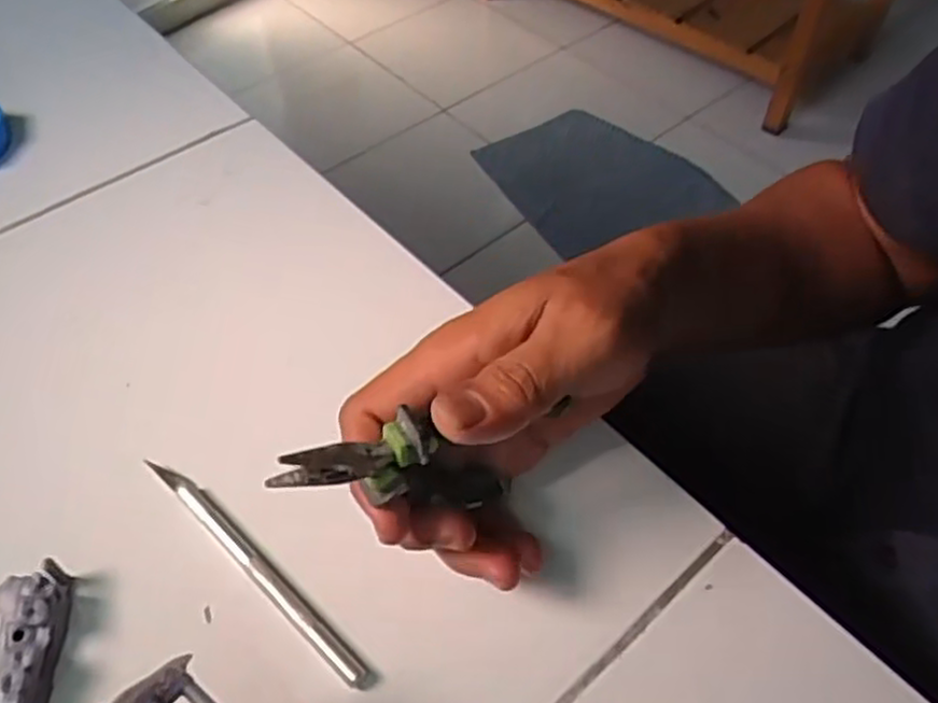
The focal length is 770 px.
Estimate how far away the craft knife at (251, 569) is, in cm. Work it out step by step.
Opposite edges: (168, 468), (368, 689)
Physical size across the line of sight ≈ 12.6 cm
Size in the image = √((368 - 168)² + (689 - 468)²) = 298 px
Depth = focal length · physical size / size in the image = 770 · 12.6 / 298 = 32.6 cm
